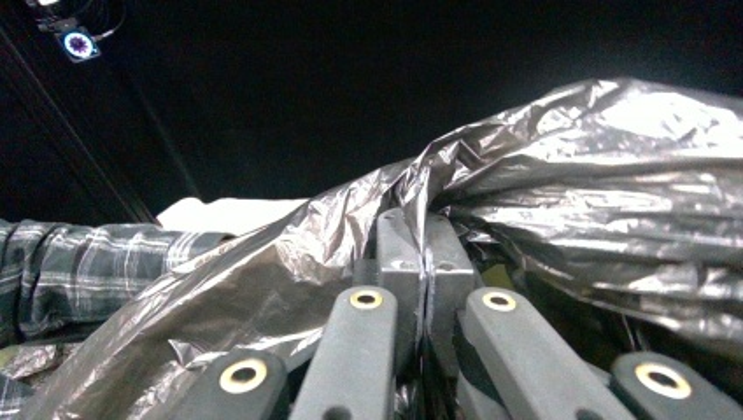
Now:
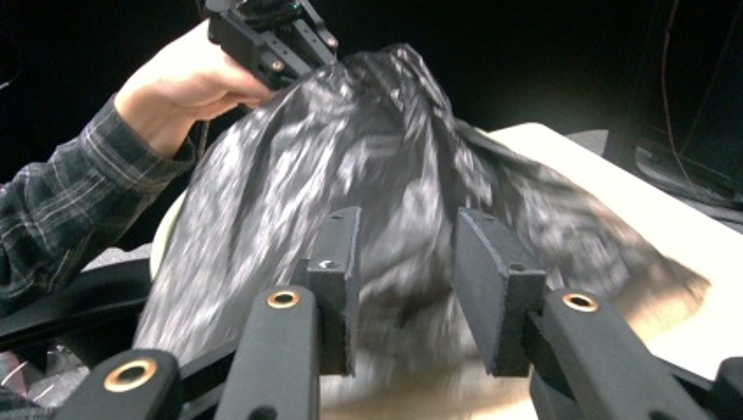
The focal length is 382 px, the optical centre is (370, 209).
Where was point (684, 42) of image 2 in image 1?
out of view
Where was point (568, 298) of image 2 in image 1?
on the gripper
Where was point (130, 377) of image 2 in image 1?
on the gripper
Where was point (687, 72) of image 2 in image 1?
out of view
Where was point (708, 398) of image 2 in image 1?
on the gripper
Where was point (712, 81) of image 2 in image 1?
out of view
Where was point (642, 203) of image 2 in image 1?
out of view
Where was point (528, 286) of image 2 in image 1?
on the gripper
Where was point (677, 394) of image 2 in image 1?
on the gripper
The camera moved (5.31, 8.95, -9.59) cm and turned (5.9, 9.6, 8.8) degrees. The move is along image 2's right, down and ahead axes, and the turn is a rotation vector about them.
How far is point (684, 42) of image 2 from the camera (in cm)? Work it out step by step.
Same point in image 1: out of view, so can't triangulate
Depth: about 126.1 cm
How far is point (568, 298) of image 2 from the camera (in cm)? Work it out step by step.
Same point in image 1: it moves with the camera, so can't triangulate
Depth: about 6.9 cm
